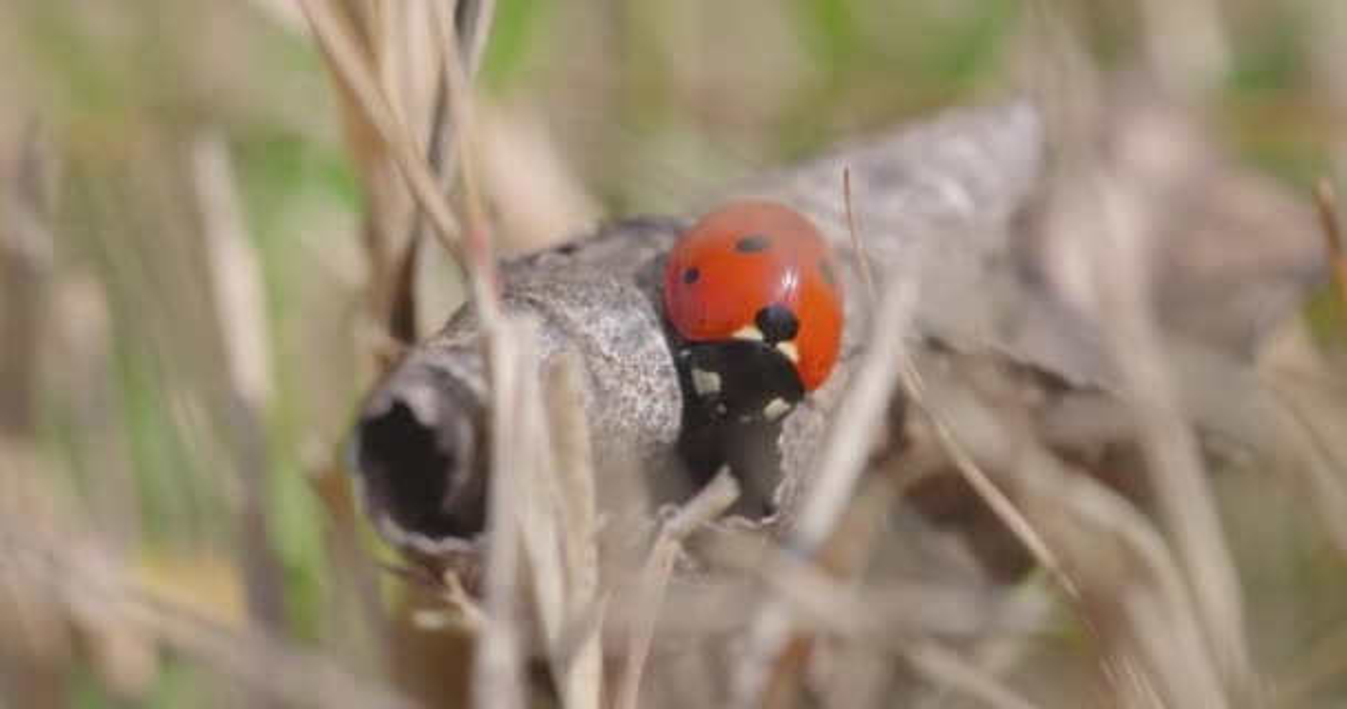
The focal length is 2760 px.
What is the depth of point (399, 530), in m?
0.070
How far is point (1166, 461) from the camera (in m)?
0.080
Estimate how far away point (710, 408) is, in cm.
7.7
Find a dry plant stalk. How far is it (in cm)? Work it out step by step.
Location: (1166, 442)
Opposite edges: (1099, 176), (1246, 690)
Size in the image = √((1246 - 1099)² + (690 - 176)²) = 535 px
Actual size ≈ 1.6 cm
Depth = focal length × actual size / size in the image = 2760 × 1.6 / 535 = 8.3 cm
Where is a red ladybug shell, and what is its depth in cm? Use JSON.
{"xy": [758, 282], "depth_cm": 8.6}
